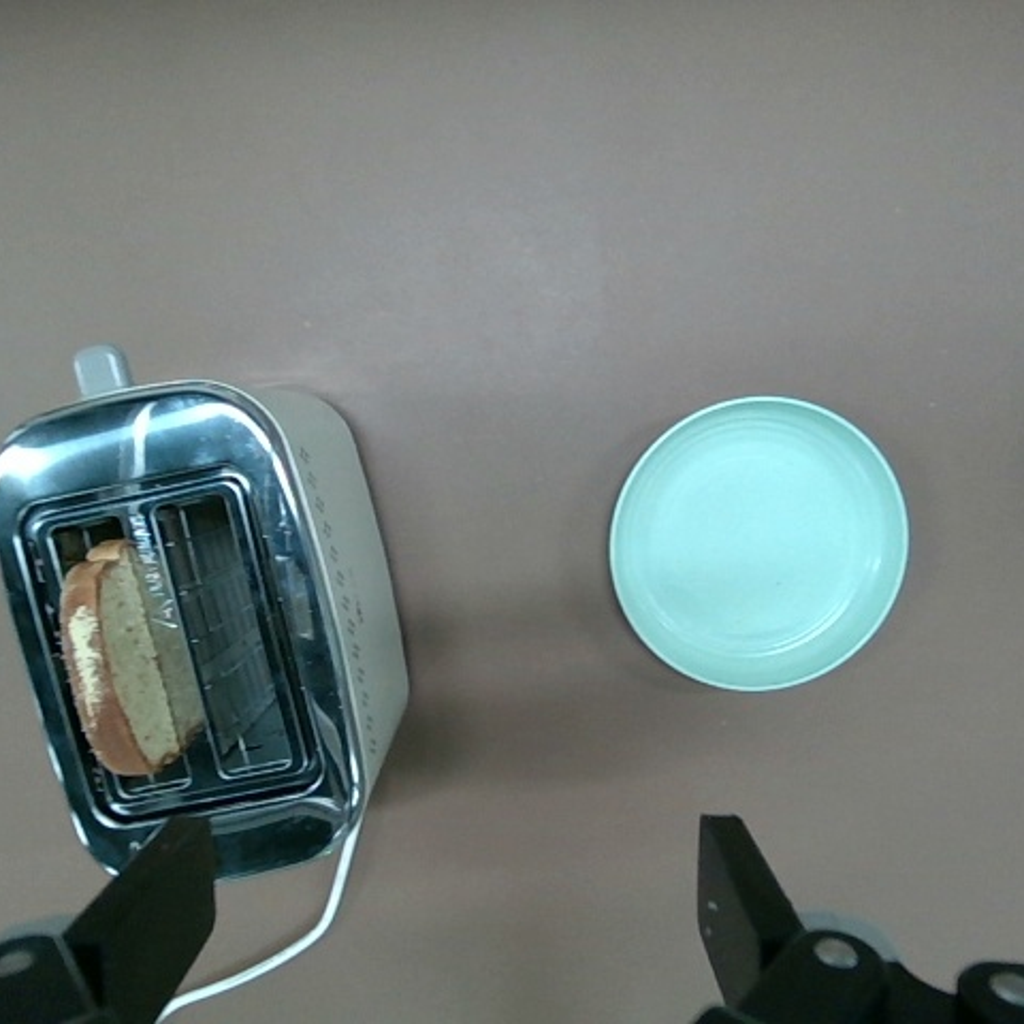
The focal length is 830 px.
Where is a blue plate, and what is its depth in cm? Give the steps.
Pixel: (756, 545)
Edge pixels: (611, 544), (907, 544)
Apparent span = 907 − 611 = 296 px
Physical span ≈ 19.9 cm
Depth = focal length × physical span ÷ apparent span = 830 × 19.9 ÷ 296 = 55.8 cm
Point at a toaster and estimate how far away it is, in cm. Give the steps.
Pixel: (235, 489)
Edge pixels: (153, 386), (262, 869)
Apparent span = √((262 − 153)² + (869 − 386)²) = 495 px
Physical span ≈ 24.2 cm
Depth = focal length × physical span ÷ apparent span = 830 × 24.2 ÷ 495 = 40.6 cm
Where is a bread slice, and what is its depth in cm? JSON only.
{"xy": [135, 692], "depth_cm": 36.7}
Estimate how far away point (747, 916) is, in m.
0.116
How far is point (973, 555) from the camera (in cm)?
56.9
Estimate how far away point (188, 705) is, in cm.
39.8
